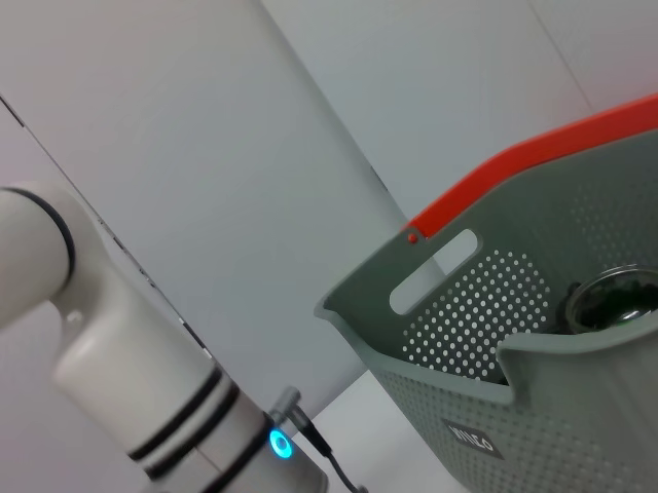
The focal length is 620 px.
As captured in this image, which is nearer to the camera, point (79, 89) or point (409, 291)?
point (79, 89)

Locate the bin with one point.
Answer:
[483, 340]

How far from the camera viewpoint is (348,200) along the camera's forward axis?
0.87 metres

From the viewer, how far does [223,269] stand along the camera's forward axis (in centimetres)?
80.4

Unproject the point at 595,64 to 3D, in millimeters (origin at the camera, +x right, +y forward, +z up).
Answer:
(214, 517, 153)

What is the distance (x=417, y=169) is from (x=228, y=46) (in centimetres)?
29.5

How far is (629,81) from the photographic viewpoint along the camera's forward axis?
500 millimetres

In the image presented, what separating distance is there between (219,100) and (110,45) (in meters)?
0.14

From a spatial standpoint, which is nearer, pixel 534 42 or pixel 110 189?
pixel 534 42

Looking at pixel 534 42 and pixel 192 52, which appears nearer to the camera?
pixel 534 42

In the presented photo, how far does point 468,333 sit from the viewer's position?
576 mm

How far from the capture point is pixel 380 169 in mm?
877

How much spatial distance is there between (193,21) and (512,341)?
26.98 inches

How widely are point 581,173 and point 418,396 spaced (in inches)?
9.75

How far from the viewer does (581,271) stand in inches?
22.77

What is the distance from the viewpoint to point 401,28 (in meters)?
0.68

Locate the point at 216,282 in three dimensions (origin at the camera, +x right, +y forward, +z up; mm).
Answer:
(-152, 799, -42)

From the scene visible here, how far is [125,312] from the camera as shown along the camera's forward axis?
0.37 m
